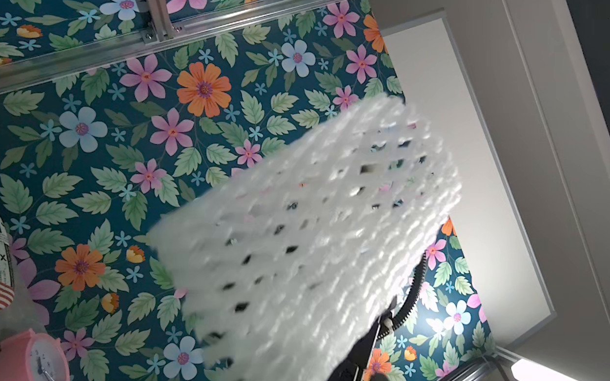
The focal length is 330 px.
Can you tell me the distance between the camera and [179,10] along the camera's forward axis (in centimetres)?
68.7

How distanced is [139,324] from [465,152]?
3.102 ft

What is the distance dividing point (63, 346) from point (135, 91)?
51.5cm

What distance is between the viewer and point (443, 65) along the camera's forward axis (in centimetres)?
96.8

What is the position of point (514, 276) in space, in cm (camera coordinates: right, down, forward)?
(64.1, 24.9, 97.1)

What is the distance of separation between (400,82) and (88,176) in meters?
0.791

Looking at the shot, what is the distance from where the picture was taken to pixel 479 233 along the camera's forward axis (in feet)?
3.106

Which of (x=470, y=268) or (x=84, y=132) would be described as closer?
(x=84, y=132)

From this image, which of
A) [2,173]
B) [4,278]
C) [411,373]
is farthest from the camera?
[411,373]

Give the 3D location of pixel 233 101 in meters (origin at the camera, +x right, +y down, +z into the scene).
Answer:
(-0.163, -0.190, 0.770)

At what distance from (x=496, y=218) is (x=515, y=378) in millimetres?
410

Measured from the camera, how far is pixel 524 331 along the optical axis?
3.172 feet

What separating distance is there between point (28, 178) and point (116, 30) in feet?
1.076

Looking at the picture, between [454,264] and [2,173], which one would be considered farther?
[454,264]

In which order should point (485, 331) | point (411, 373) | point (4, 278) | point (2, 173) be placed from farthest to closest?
point (485, 331) > point (411, 373) > point (2, 173) > point (4, 278)

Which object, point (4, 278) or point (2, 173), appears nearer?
point (4, 278)

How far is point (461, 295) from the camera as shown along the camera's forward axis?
35.48 inches

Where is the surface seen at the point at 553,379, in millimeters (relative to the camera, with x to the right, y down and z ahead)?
(571, 407, 716)

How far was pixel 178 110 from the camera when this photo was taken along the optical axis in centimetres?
74.0

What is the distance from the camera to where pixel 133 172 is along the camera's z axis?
713 mm

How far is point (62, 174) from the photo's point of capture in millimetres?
683

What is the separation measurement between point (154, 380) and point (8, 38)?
66.3 centimetres

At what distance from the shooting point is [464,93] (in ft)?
3.217
